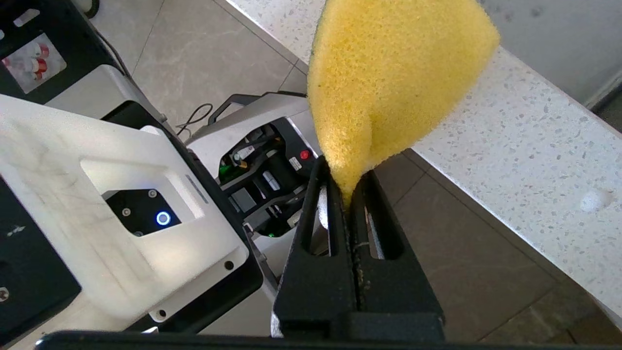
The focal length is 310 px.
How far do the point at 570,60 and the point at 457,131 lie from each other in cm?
26.3

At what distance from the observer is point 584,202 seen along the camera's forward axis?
0.244 meters

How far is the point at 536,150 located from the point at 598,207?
65mm

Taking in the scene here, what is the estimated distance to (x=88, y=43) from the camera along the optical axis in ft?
1.324

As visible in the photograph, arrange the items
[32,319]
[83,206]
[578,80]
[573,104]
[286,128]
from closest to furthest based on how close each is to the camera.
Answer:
[32,319]
[83,206]
[573,104]
[578,80]
[286,128]

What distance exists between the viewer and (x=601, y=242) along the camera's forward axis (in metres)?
0.247

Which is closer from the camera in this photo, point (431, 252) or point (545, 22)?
point (545, 22)

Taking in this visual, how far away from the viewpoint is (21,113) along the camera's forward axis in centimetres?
18.2

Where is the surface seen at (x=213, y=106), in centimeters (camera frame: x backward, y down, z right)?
(-162.6, -37.7, -49.4)

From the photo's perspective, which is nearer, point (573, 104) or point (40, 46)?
point (573, 104)

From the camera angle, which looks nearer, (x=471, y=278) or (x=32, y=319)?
(x=32, y=319)

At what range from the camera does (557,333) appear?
3.842 ft

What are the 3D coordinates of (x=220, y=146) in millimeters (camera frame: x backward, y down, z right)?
(-1316, -135, -369)

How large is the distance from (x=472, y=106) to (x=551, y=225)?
11.9 cm

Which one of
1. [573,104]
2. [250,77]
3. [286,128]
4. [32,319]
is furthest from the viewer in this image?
[250,77]

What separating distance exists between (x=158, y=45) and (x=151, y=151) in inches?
65.78

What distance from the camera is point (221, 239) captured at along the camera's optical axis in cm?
35.0

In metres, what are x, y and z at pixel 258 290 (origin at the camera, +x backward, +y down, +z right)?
(-0.385, 0.139, -0.061)

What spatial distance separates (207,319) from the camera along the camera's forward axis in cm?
38.8

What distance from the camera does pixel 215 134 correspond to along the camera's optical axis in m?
1.295

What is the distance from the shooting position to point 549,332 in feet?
3.889

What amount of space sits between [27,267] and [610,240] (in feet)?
1.246

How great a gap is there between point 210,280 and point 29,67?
1.219ft
